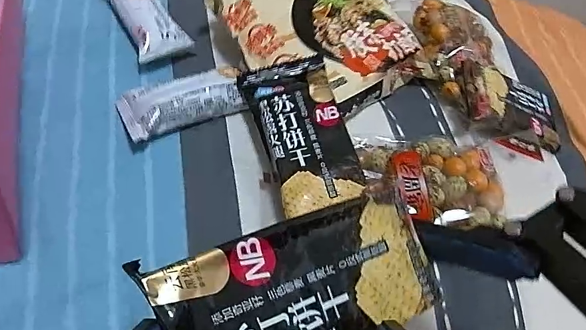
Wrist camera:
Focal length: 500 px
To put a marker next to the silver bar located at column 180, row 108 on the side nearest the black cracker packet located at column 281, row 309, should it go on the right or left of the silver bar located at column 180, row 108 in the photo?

right

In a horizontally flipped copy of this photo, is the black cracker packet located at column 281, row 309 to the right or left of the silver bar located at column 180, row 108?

left

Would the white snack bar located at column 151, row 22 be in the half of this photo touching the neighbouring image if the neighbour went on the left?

yes

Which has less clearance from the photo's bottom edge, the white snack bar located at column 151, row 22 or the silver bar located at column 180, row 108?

the silver bar

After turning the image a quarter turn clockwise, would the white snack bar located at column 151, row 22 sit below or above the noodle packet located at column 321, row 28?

above

